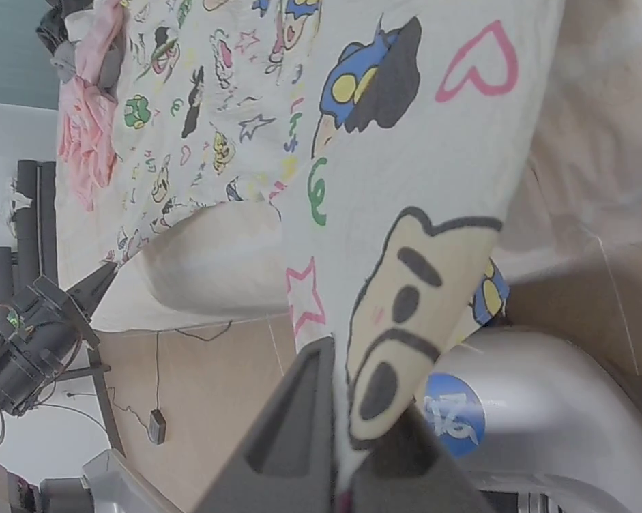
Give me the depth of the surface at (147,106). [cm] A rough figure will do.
39cm.
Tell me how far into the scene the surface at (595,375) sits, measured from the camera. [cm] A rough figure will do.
About 30cm.
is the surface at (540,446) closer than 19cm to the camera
nope
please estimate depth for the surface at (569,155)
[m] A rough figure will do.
Its depth is about 0.13m.
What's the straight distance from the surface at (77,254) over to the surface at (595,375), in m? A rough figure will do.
Estimated: 1.01m.
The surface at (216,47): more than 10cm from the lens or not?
yep
